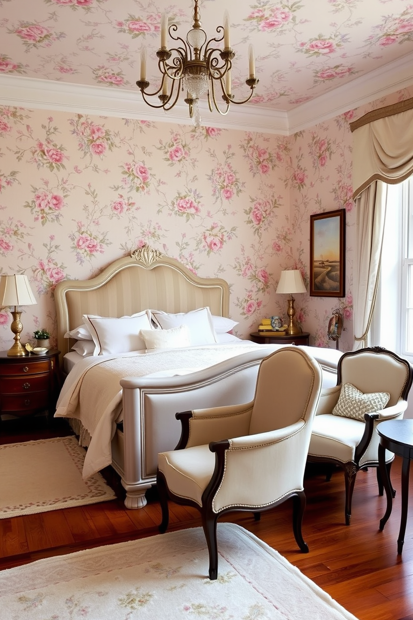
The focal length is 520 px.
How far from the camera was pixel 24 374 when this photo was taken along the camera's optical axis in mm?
4300

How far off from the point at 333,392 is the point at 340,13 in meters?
2.40

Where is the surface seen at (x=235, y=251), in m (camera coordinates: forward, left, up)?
(5.41, -0.30, 0.60)

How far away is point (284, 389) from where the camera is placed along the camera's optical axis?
2659 mm

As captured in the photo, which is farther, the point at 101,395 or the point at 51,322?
the point at 51,322

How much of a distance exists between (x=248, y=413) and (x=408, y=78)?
9.48 ft

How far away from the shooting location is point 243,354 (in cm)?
317

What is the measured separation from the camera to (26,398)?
4348 mm

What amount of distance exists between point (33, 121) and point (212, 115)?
66.7 inches

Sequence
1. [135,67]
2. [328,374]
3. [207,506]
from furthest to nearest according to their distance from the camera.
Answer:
1. [135,67]
2. [328,374]
3. [207,506]

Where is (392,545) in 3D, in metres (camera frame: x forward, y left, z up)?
(2.52, -0.90, -1.14)

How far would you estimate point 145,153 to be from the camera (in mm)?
4981

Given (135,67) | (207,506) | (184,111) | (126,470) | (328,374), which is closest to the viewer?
(207,506)

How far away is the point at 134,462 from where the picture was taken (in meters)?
2.92

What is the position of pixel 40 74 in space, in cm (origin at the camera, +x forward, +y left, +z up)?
(433, 137, 193)

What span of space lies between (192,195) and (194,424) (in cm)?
304

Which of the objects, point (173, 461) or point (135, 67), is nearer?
point (173, 461)

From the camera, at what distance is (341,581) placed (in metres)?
2.22

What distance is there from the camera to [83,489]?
3.22 meters

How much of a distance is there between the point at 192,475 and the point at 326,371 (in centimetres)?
152

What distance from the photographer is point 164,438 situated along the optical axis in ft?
9.81

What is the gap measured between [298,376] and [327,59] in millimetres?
2725

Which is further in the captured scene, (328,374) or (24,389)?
(24,389)
